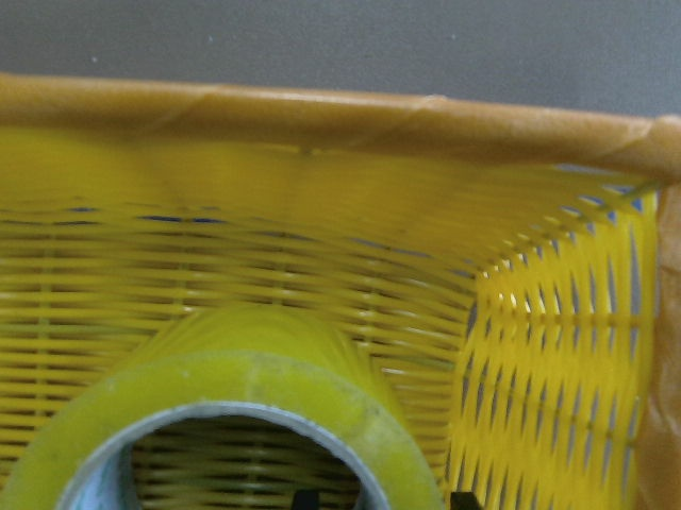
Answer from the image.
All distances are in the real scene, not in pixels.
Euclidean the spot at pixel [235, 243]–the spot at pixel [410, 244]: 5.5 centimeters.
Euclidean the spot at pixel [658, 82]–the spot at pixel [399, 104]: 12.1 centimeters.
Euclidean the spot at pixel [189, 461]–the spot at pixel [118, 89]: 12.1 centimeters.
